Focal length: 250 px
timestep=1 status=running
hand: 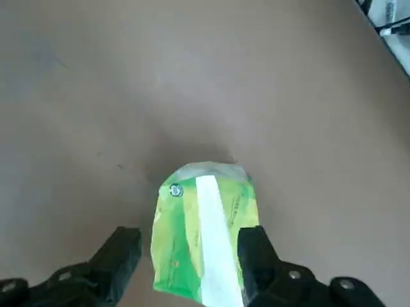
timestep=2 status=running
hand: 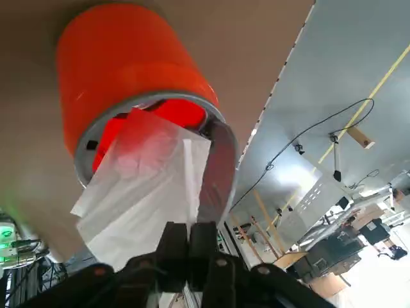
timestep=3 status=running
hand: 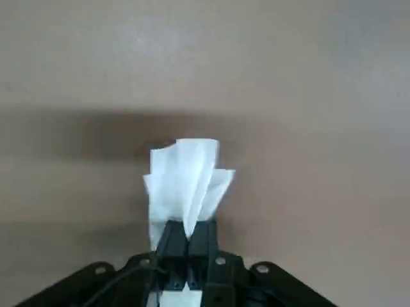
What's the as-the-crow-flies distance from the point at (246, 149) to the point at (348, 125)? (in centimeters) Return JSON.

{"estimate_cm": 7.8}

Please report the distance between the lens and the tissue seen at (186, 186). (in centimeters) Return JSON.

{"estimate_cm": 14.6}

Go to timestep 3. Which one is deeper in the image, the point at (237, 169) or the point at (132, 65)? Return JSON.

{"estimate": "point at (237, 169)"}

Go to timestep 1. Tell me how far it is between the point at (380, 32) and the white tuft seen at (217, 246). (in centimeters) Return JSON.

{"estimate_cm": 29.3}

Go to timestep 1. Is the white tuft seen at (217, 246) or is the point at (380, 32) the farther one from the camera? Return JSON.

{"estimate": "point at (380, 32)"}

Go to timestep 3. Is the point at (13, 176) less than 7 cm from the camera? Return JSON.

{"estimate": false}

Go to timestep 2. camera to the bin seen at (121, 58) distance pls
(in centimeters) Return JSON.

{"estimate_cm": 23.7}

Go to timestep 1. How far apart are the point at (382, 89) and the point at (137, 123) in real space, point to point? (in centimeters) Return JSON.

{"estimate_cm": 28.3}

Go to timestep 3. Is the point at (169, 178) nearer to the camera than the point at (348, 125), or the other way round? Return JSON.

{"estimate": "point at (169, 178)"}

